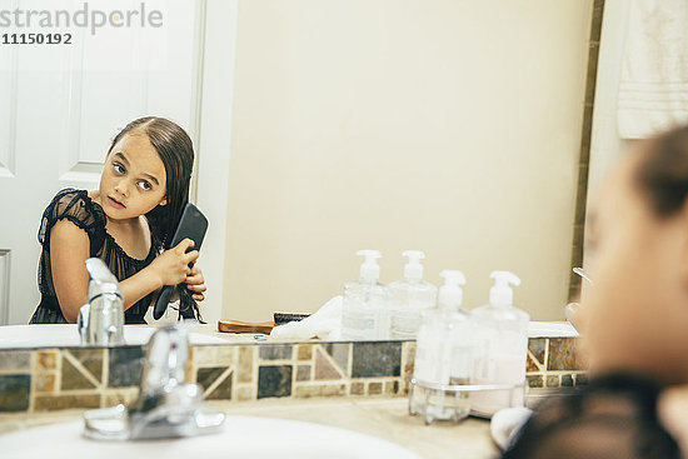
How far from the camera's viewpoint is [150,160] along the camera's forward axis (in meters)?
1.07

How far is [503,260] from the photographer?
1.25 m

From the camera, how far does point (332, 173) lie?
1178mm

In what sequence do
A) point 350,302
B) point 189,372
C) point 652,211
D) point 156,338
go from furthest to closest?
point 350,302
point 189,372
point 156,338
point 652,211

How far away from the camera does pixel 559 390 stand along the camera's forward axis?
3.89 ft

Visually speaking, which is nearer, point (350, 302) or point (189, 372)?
point (189, 372)

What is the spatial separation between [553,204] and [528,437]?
3.01 ft

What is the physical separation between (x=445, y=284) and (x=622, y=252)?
58 cm

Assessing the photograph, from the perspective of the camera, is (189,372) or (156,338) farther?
(189,372)

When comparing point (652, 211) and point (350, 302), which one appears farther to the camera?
point (350, 302)

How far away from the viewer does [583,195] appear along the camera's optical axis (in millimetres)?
1297

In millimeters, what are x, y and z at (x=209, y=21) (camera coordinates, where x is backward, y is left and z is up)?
(-1083, 206, 318)

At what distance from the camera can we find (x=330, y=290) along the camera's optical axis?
3.83 feet

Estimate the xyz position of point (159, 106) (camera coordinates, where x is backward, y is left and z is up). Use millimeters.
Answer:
(-1062, 277, 184)

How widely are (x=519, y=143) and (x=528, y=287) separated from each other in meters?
0.26

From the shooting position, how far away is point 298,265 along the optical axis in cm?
117

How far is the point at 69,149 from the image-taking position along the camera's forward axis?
1.02m

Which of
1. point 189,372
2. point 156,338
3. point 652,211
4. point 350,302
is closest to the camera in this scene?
point 652,211

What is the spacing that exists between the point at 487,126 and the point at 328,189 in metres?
0.31

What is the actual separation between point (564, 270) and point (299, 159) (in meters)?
0.53

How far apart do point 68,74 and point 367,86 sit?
0.46 m

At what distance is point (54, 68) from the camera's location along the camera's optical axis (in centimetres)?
101

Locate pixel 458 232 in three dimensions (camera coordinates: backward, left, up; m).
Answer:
(-1.24, -0.20, 0.00)
